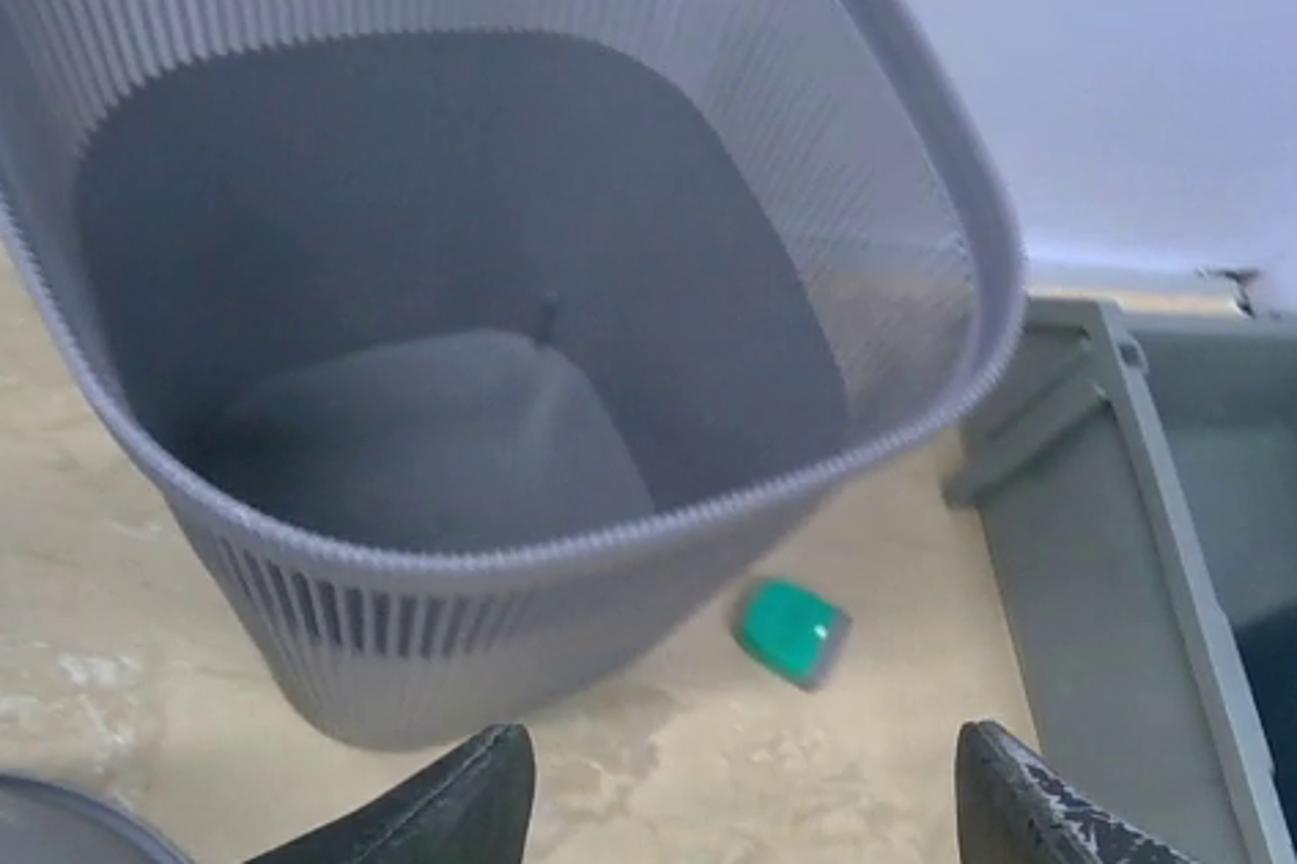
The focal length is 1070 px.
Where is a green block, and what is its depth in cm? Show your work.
Location: (791, 626)
Opposite edges: (742, 607), (837, 654)
Apparent size = √((837 − 742)² + (654 − 607)²) = 106 px
Real size ≈ 5.5 cm
Distance = focal length × real size ÷ apparent size = 1070 × 5.5 ÷ 106 = 55.5 cm
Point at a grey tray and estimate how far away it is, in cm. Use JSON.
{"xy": [1180, 533], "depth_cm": 47.3}
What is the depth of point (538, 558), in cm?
22.1
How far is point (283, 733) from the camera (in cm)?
46.4
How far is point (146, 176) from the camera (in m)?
0.351
